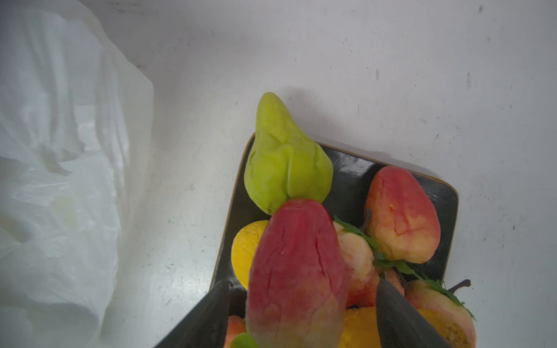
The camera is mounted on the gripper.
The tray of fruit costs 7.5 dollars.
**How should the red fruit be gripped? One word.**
Gently

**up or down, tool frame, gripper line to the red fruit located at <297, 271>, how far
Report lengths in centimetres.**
up 1.3 centimetres

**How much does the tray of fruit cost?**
7.5 dollars

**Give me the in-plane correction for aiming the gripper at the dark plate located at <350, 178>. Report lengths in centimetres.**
right 5.7 centimetres, up 0.5 centimetres

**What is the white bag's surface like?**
It is wrinkled and slightly shiny.

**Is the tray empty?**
No, it holds fruit.

